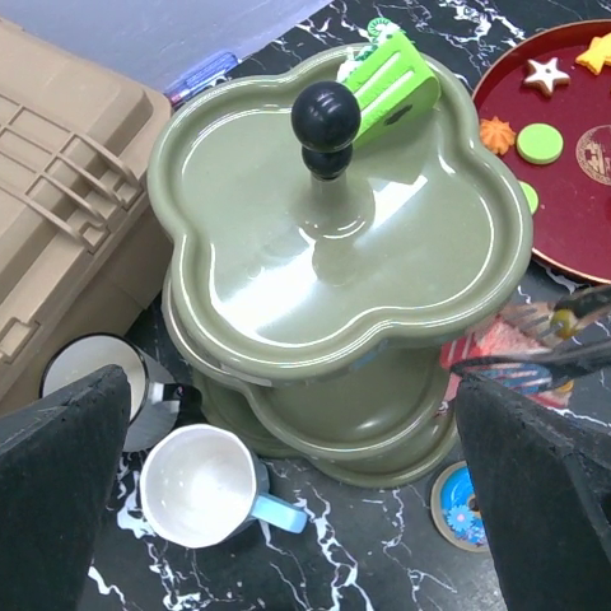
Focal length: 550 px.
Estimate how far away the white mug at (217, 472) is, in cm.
37.5
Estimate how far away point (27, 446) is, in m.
0.094
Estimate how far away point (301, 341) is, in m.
0.262
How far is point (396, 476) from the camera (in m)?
0.461
